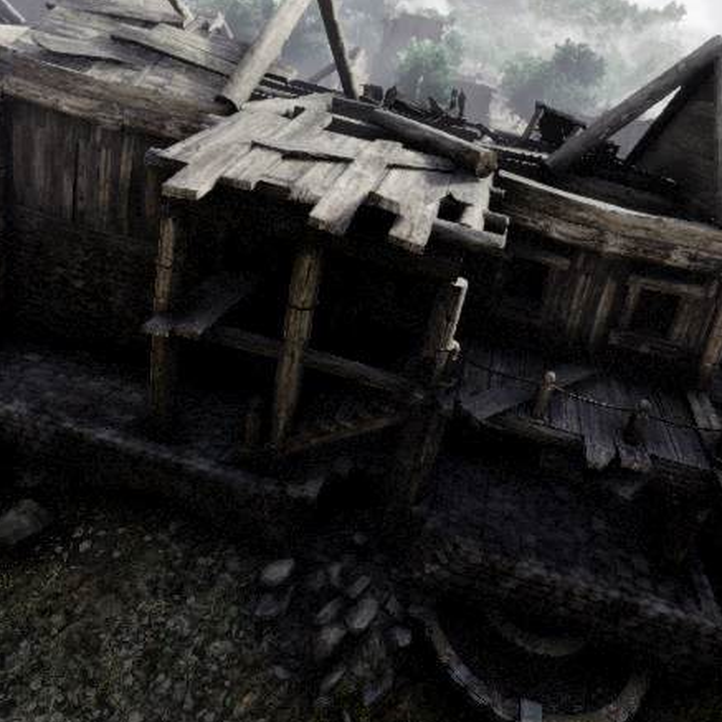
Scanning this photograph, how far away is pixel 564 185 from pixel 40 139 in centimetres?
1072

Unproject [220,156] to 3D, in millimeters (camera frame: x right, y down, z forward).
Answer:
(-2033, -3048, 7901)

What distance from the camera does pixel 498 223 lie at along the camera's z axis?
25.5 feet

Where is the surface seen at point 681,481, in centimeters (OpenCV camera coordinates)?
(508, 189, 799)

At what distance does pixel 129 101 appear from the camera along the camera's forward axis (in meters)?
10.1

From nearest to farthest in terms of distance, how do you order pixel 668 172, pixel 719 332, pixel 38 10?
pixel 719 332
pixel 668 172
pixel 38 10

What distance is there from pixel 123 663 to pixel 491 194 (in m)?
9.34

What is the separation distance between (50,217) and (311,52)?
39274 mm

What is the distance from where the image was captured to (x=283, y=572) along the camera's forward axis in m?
9.53

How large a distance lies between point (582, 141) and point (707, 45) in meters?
3.45

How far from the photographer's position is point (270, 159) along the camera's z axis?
312 inches

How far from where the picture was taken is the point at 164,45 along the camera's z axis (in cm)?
1044

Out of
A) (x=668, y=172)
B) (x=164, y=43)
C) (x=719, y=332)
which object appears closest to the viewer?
(x=719, y=332)

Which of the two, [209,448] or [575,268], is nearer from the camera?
[575,268]

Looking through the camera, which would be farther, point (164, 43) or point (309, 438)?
point (164, 43)

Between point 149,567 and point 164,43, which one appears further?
point 164,43

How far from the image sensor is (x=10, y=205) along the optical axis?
11639 mm

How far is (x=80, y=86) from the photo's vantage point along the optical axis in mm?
10179

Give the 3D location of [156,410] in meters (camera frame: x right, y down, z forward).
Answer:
(-3.67, 0.87, 10.09)

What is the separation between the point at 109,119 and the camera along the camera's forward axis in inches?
402

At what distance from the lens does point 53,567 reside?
9.66 metres

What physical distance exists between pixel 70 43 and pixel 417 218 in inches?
322

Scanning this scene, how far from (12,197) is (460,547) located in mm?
11385
